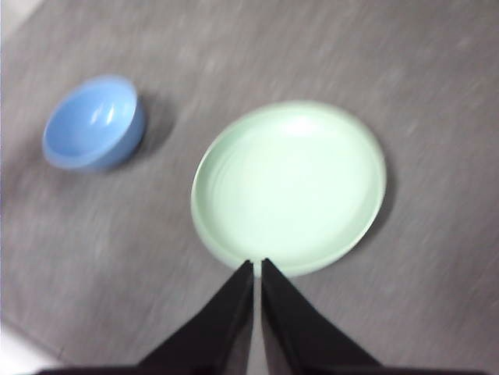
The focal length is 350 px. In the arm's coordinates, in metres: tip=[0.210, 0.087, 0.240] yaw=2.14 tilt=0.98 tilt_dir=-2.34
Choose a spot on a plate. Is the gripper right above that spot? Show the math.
Plate: pixel (288, 187)
Where the gripper would land: (337, 355)
Offset right in the picture: about -0.032 m
Offset up in the picture: about 0.164 m
Picture right, in the arm's axes = (cos(yaw), sin(yaw)) = (cos(2.14), sin(2.14)) = (-0.539, 0.842)
Picture up, in the arm's axes = (-sin(yaw), cos(yaw)) = (-0.842, -0.539)
Move = offset right * picture right + offset up * picture up = -0.032 * (-0.539, 0.842) + 0.164 * (-0.842, -0.539) = (-0.121, -0.115) m
New position = tip + move = (0.210, 0.087) + (-0.121, -0.115) = (0.089, -0.028) m
Distance to move = sqrt((-0.121)^2 + (-0.115)^2) = 0.167 m
Lined up (within 0.02 m)? 0.167 >= 0.02, so no
